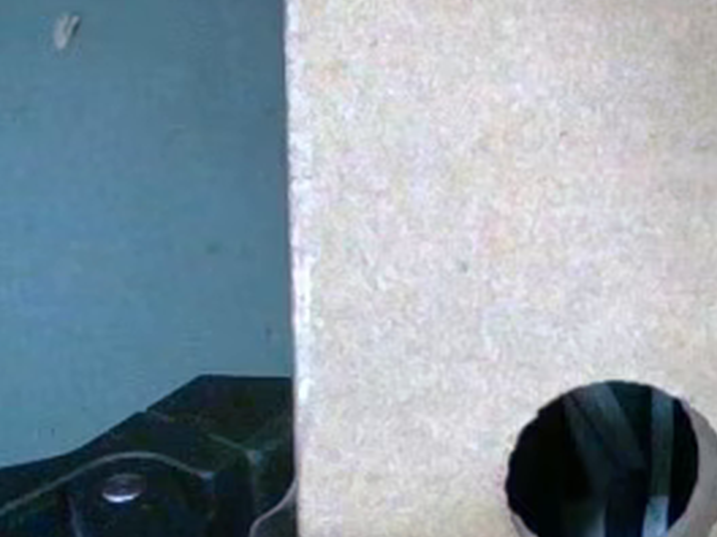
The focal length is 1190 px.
**Question:** Work out how far the spot at [387, 503] is from the box at [579, 169].
Options: 0.017 m | 0.038 m | 0.025 m
**Answer:** 0.038 m

**Question:** Compare the depth of the spot at [387, 503] and the spot at [126, 212]. Which is farther?
Options: the spot at [126, 212] | the spot at [387, 503]
**Answer:** the spot at [126, 212]

**Question:** Measure the straight-line distance from the spot at [126, 212] to the spot at [498, 253].
Options: 0.166 m | 0.091 m | 0.302 m | 0.550 m
**Answer:** 0.166 m

**Question:** whether the box at [579, 169] is farther from the viewer than the spot at [120, 50]
Options: No | Yes
**Answer:** No

